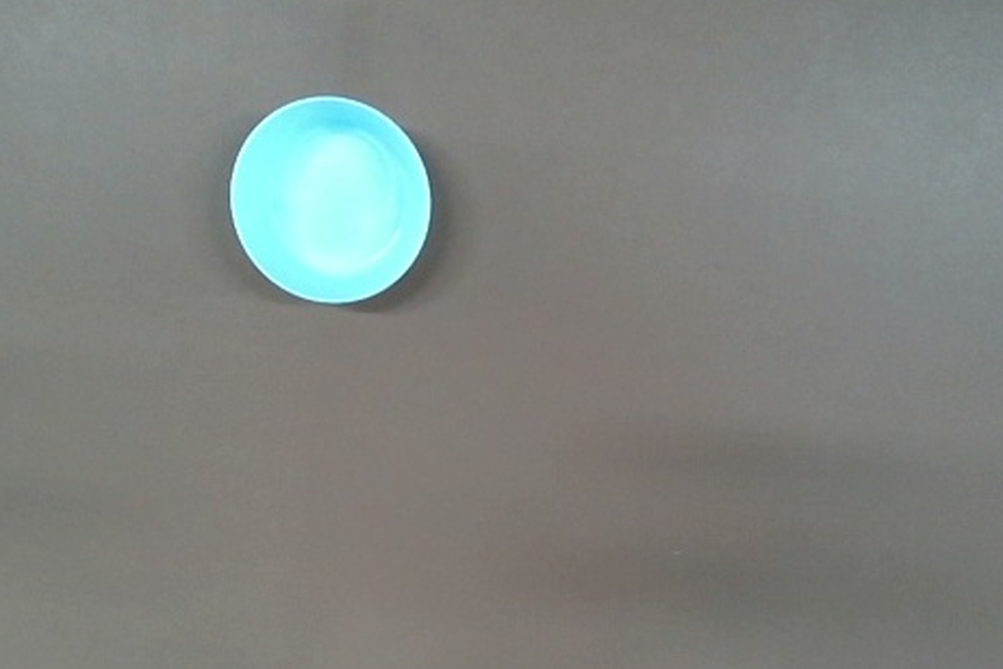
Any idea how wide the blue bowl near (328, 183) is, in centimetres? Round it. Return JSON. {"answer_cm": 12}
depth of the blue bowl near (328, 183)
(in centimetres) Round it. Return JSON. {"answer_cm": 54}
